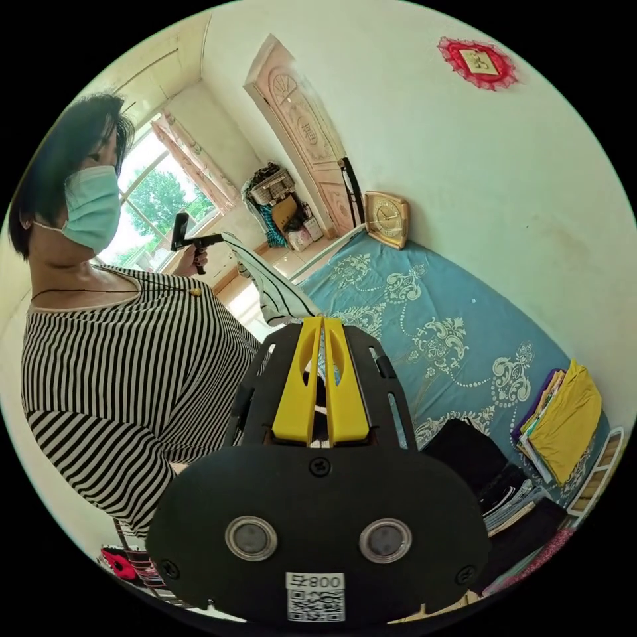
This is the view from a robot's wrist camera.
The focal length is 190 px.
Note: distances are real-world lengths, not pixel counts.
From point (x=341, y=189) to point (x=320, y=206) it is 73 centimetres.
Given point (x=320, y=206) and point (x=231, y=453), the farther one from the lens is point (x=320, y=206).
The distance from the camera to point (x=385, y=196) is 102 centimetres.
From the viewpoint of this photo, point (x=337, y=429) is 6 centimetres away.
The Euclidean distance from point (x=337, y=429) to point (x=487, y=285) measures 124 centimetres.
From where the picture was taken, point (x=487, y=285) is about 81 centimetres away.
